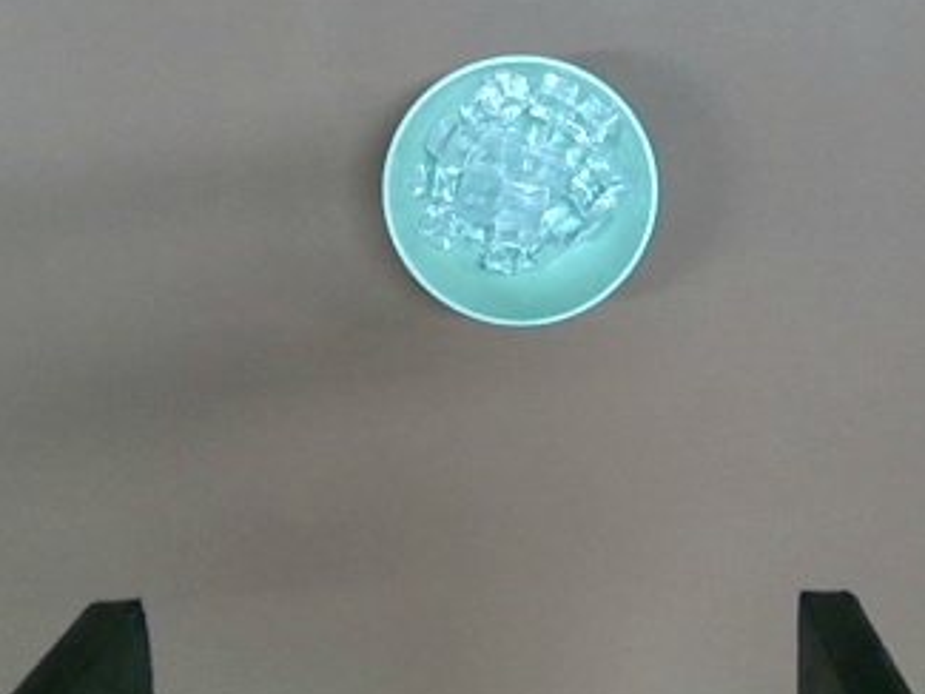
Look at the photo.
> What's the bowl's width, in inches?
about 5.4in
